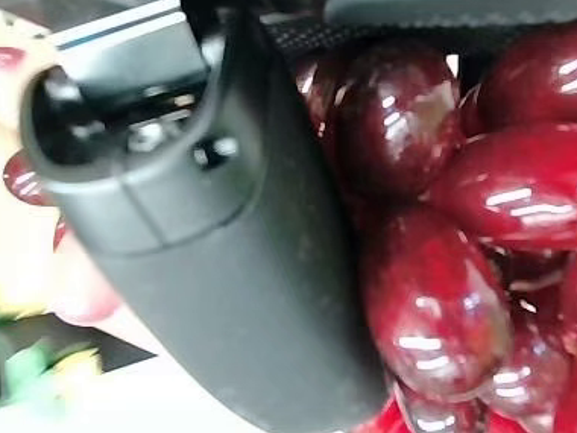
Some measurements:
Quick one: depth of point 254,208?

0.054 m

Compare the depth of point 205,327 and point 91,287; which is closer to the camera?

point 205,327

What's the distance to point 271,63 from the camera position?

0.057 m

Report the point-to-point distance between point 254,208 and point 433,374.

0.035 m

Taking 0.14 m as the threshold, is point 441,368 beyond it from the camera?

no

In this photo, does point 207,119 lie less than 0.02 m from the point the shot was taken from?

no

